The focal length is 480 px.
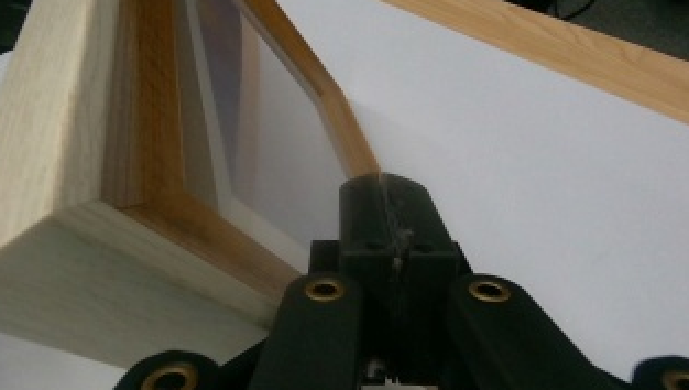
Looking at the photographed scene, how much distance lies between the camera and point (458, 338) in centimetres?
6.8

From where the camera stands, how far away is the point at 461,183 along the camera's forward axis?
29.3 centimetres

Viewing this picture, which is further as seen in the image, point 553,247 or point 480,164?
point 480,164

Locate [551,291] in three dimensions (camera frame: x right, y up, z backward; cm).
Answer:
(10.2, -4.8, -23.9)

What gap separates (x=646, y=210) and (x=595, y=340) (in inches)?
3.52

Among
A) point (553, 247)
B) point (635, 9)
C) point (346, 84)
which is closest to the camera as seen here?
point (553, 247)

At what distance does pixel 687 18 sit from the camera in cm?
146.0

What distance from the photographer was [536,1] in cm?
154.0

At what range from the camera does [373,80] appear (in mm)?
373

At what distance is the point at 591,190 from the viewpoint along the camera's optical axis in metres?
0.279

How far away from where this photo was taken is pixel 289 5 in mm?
469

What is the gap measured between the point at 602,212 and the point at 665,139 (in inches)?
3.09

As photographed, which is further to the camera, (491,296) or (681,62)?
(681,62)

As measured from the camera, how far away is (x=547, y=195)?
28.0cm

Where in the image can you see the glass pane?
(271, 139)

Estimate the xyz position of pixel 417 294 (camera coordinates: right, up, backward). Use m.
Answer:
(0.012, -0.016, -0.079)

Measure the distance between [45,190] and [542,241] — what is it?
251 mm

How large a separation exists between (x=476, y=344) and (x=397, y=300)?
1.9 cm
